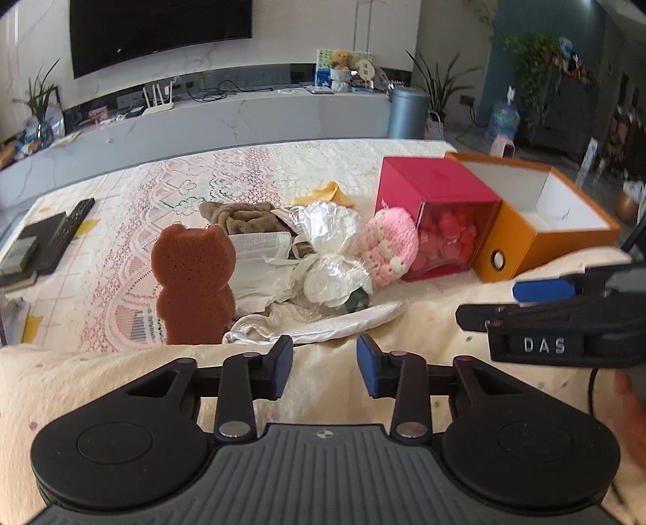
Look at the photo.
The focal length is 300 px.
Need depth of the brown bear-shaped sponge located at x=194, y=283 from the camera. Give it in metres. Somewhere near 0.248 metres.
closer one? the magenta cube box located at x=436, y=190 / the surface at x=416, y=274 The nearer one is the magenta cube box located at x=436, y=190.
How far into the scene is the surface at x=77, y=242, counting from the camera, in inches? It's about 15.5 inches away.
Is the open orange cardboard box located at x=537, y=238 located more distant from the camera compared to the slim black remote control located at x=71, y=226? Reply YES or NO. NO.
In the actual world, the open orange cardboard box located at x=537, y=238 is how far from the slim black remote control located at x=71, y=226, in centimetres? My estimate is 71.7 centimetres.
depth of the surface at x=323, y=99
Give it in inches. Depth: 64.6 inches.
